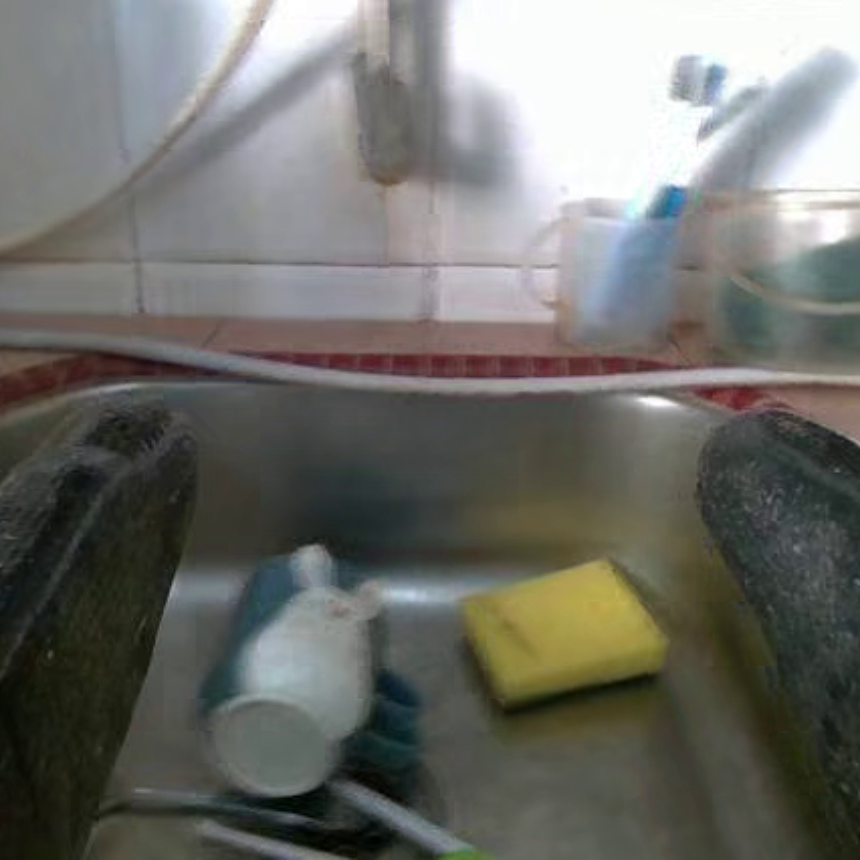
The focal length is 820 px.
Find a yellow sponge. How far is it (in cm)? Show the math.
Pixel: (548, 636)
Edges: (480, 657), (645, 611)
Apparent span = √((645 − 480)² + (657 − 611)²) = 171 px
Actual span ≈ 9.6 cm
Depth = focal length × actual span / apparent span = 820 × 9.6 / 171 = 46.0 cm
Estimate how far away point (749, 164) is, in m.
0.49
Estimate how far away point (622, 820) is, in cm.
36.9
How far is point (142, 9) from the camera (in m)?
0.47
